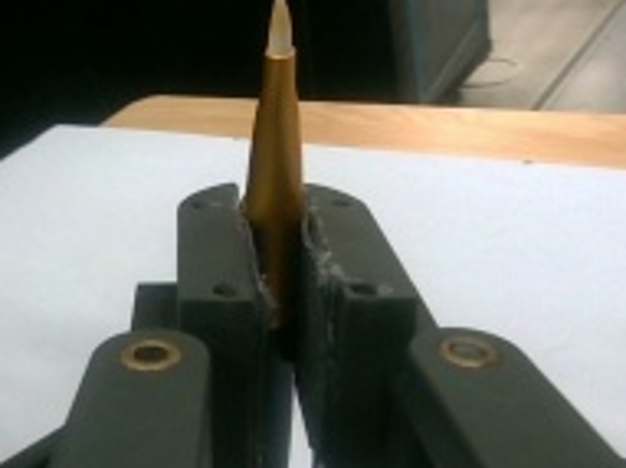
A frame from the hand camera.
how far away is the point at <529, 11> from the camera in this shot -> Approximately 256.6 centimeters.
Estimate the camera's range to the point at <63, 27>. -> Estimated at 139.8 centimeters.
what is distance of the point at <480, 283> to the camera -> It's about 32.7 centimeters away.
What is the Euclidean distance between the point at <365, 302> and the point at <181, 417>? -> That's roughly 2.7 centimeters.
